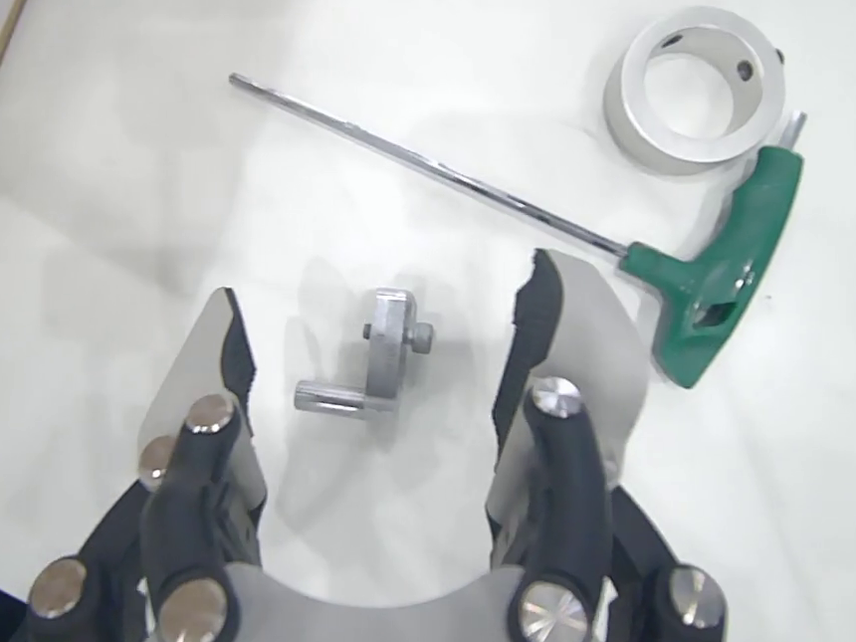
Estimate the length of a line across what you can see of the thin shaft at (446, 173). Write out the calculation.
Actual size ≈ 15.3 cm
Opposite edges: (229, 78), (626, 253)
Size in the image = √((626 − 229)² + (253 − 78)²) = 434 px
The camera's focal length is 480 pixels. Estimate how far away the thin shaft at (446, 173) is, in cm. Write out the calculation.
Depth = focal length × actual size ÷ size in the image = 480 × 15.3 ÷ 434 = 16.9 cm
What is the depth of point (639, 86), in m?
0.142
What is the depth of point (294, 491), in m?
0.167
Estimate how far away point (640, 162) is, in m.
0.152
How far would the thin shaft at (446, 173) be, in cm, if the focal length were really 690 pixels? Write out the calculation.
Depth = focal length × actual size ÷ size in the image = 690 × 15.3 ÷ 434 = 24.3 cm
